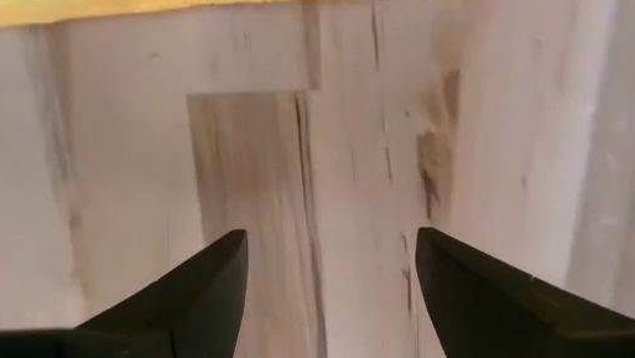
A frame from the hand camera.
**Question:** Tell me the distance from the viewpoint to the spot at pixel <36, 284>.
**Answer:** About 14.8 cm from the camera.

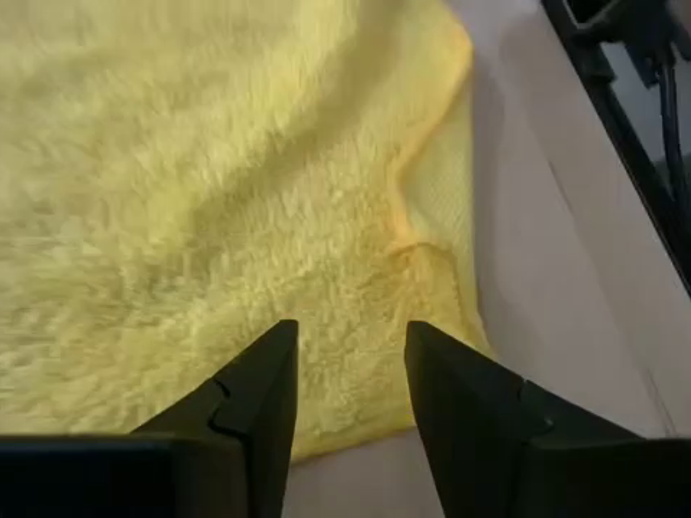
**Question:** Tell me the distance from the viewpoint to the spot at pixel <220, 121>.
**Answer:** About 16.4 cm from the camera.

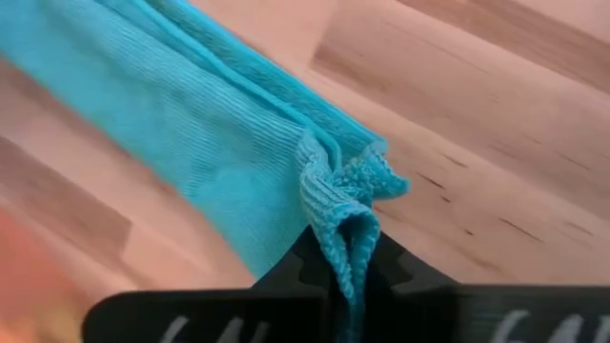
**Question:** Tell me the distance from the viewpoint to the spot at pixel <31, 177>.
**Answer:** About 21.3 cm from the camera.

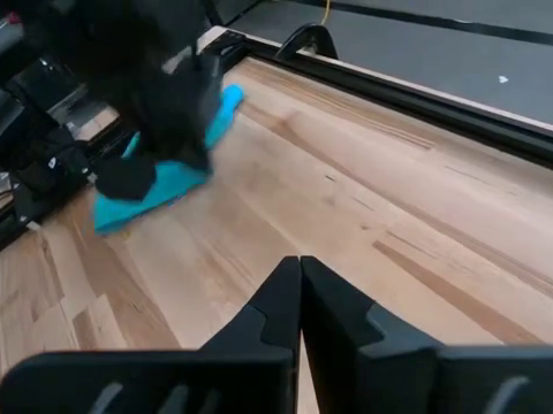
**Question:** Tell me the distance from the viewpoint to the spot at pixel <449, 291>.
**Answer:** About 27.3 cm from the camera.

